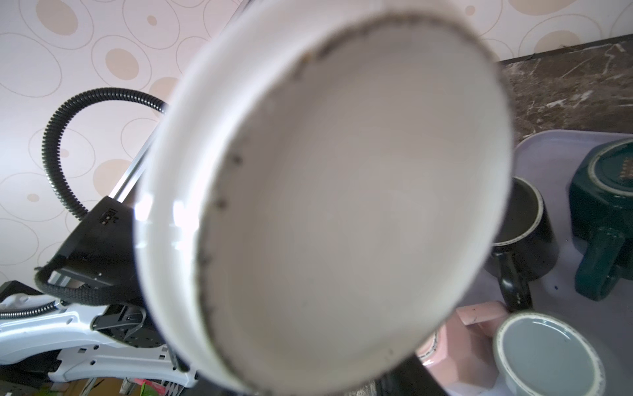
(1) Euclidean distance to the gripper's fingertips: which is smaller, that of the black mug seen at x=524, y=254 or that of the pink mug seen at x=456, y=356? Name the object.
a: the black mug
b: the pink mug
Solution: b
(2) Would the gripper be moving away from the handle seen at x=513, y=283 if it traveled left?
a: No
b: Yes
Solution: b
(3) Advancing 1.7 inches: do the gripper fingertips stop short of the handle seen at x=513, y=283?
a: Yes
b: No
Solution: a
